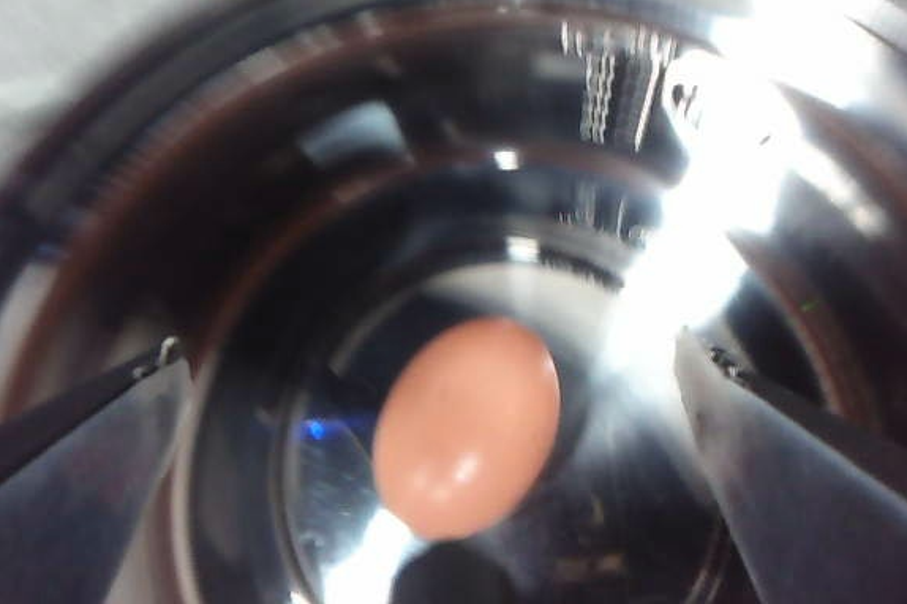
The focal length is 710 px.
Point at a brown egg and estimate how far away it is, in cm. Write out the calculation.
Position in the image: (466, 426)
Edge pixels: (404, 522), (530, 332)
Span in the image = √((530 − 404)² + (522 − 332)²) = 228 px
True span ≈ 5.5 cm
Distance = focal length × true span ÷ span in the image = 710 × 5.5 ÷ 228 = 17.1 cm
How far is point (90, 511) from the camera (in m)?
0.10
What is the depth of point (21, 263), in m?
0.16
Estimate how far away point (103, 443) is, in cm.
10.0
